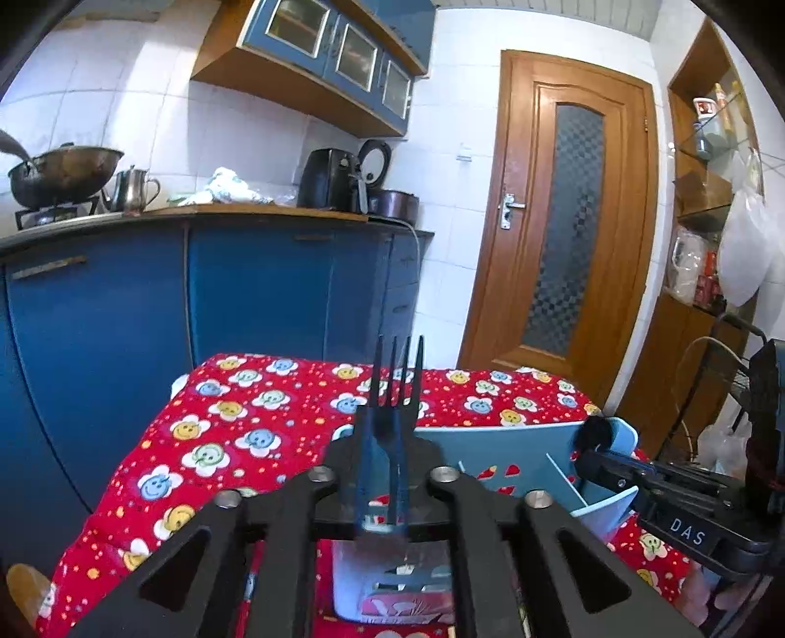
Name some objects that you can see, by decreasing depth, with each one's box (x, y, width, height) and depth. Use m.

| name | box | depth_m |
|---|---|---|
| wooden door | [460, 52, 197, 352] | 1.271 |
| blue wall cabinet | [376, 53, 37, 76] | 1.153 |
| blue wall cabinet | [324, 231, 68, 132] | 1.047 |
| black air fryer | [297, 148, 63, 64] | 1.033 |
| blue wall cabinet | [189, 223, 145, 140] | 0.676 |
| light blue plastic basket | [333, 418, 305, 206] | 0.156 |

